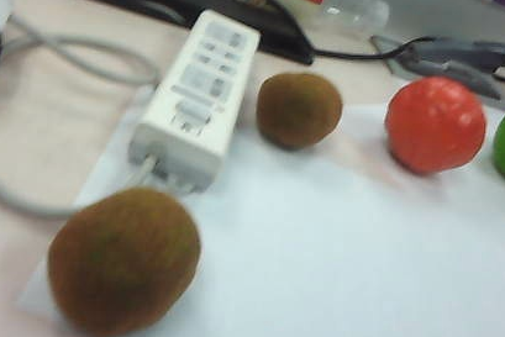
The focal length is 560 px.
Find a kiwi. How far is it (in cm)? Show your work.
Location: (124, 257)
Edge pixels: (54, 298), (195, 227)
Span in the image = sqrt((195 - 54)^2 + (298 - 227)^2) = 158 px
True span ≈ 6.7 cm
Distance = focal length * true span / span in the image = 560 * 6.7 / 158 = 23.7 cm
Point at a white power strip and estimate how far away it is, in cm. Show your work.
Location: (187, 126)
Edge pixels: (162, 82), (237, 114)
Span in the image = sqrt((237 - 162)^2 + (114 - 82)^2) = 82 px
True span ≈ 5.3 cm
Distance = focal length * true span / span in the image = 560 * 5.3 / 82 = 36.2 cm
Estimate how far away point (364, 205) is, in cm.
40.4
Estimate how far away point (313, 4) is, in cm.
60.9
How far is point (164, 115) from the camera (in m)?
0.335
